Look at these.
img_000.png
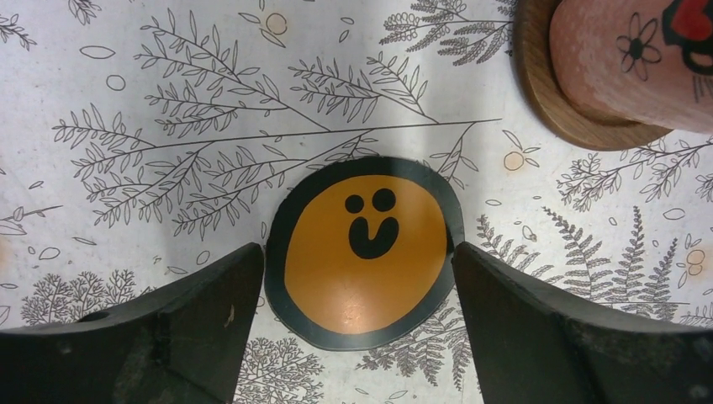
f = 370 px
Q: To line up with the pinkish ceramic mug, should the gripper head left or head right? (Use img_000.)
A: Right.
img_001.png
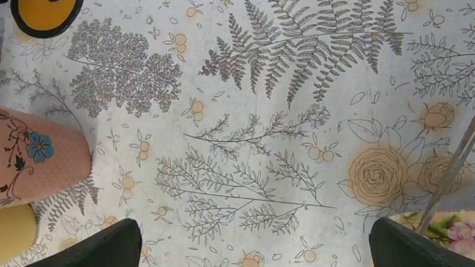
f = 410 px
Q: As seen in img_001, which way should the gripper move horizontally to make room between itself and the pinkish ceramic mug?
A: Right.
